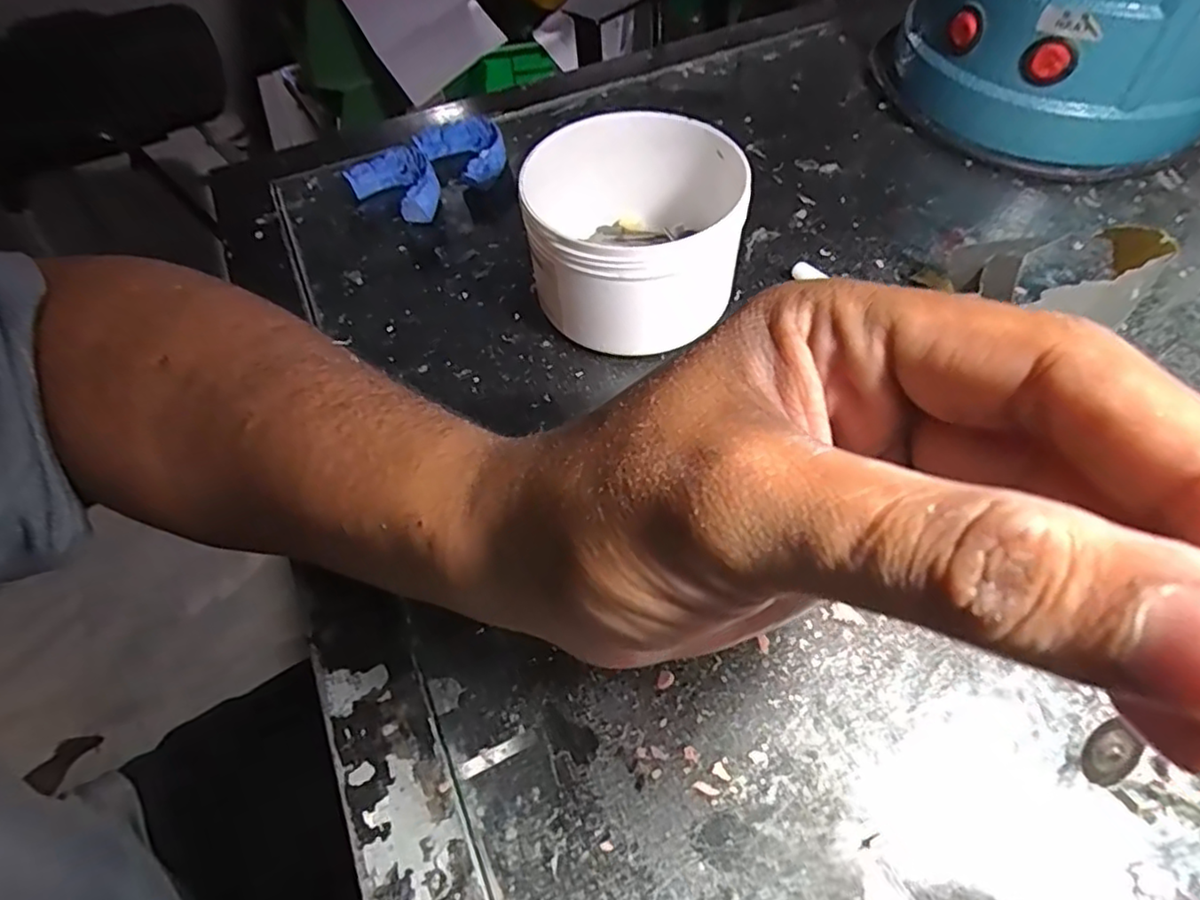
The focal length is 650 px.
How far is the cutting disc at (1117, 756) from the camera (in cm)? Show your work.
Edges: (1133, 729), (1085, 777)
True span ≈ 1.9 cm
Span in the image = √((1133 - 1085)² + (777 - 729)²) = 68 px
Depth = focal length · true span / span in the image = 650 · 1.9 / 68 = 18.2 cm
